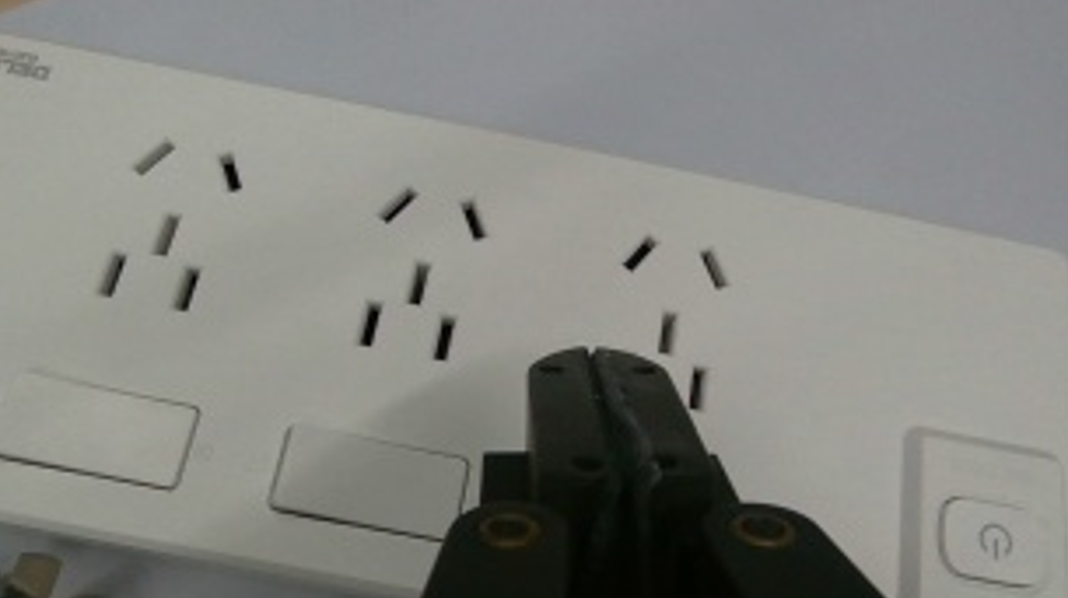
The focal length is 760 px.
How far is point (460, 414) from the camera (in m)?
0.126
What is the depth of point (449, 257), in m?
0.134
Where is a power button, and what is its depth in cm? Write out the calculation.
Location: (989, 529)
Endpoints: (943, 534), (1046, 551)
Apparent span = √((1046 − 943)² + (551 − 534)²) = 104 px
Actual span ≈ 1.8 cm
Distance from the camera = focal length × actual span ÷ apparent span = 760 × 1.8 ÷ 104 = 13.2 cm
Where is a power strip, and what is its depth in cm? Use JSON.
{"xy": [208, 295], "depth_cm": 12.8}
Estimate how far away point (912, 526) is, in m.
0.126
